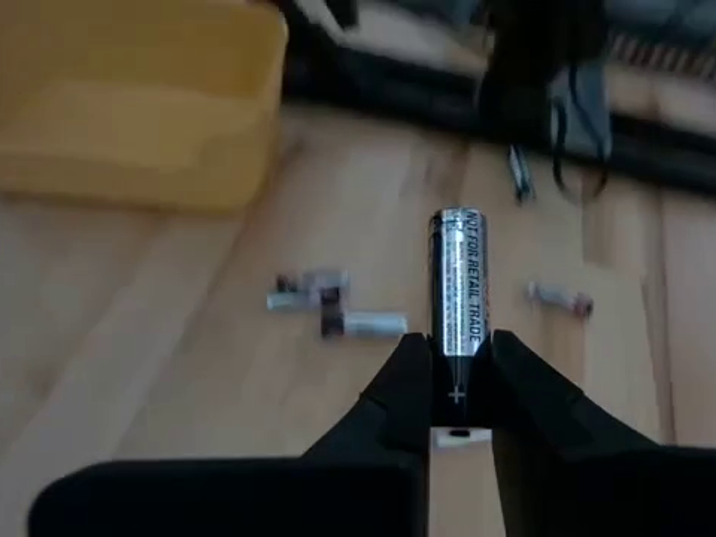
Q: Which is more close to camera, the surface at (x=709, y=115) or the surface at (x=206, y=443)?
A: The surface at (x=206, y=443)
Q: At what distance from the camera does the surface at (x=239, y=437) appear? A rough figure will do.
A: 25 cm
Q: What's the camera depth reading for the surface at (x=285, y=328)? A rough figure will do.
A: 29 cm
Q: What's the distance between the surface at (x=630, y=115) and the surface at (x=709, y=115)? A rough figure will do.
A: 12 cm
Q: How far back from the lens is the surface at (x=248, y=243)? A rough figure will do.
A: 32 cm
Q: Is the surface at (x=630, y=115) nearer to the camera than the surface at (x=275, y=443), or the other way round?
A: The surface at (x=275, y=443)
